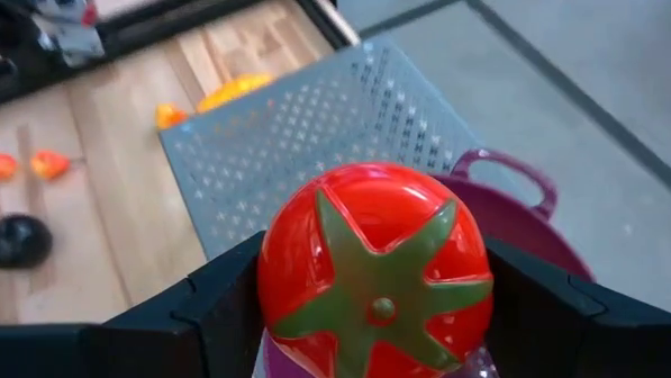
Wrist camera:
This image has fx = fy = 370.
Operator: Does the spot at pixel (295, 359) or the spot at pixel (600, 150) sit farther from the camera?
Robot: The spot at pixel (600, 150)
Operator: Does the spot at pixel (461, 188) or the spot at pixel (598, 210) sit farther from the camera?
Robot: The spot at pixel (598, 210)
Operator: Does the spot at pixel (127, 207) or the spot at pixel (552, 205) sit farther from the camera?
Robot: The spot at pixel (127, 207)
